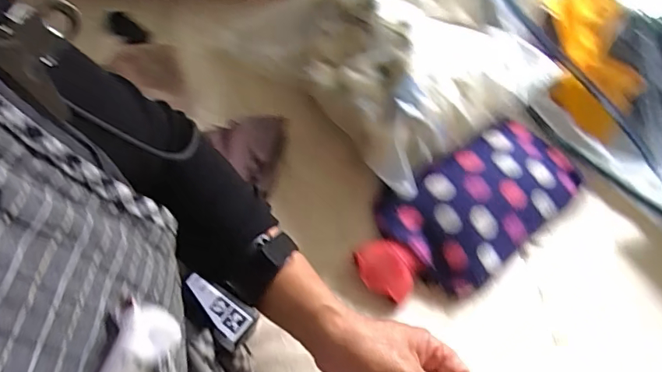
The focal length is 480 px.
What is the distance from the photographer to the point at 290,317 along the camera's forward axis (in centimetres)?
40.6

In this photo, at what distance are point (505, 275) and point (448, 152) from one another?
165 mm

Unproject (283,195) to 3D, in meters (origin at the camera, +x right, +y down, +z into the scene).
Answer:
(-0.065, 0.013, 0.668)

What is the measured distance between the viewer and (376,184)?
0.62 metres

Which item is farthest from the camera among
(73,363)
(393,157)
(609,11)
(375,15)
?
(609,11)

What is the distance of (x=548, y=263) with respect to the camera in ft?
2.00

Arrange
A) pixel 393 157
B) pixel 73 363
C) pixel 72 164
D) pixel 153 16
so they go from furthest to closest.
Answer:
pixel 153 16, pixel 393 157, pixel 72 164, pixel 73 363

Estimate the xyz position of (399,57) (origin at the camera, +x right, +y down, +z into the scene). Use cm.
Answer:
(8.3, -15.7, 59.1)

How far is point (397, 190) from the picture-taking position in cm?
57.6

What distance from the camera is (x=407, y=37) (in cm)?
61.3

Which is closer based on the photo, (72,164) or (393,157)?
(72,164)

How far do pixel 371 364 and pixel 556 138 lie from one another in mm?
459

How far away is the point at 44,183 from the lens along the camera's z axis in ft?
0.68

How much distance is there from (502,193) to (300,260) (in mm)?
302

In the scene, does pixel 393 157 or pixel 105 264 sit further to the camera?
pixel 393 157

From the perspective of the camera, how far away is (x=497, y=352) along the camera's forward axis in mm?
571

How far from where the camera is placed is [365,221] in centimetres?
61.9

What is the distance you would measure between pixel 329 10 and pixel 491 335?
0.48 metres

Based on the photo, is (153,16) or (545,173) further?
(153,16)

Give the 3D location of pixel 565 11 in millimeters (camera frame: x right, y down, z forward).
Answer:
(379, -282, 782)

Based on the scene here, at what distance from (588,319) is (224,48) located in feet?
2.10

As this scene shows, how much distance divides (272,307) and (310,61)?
0.38 metres

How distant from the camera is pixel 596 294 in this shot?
591 mm
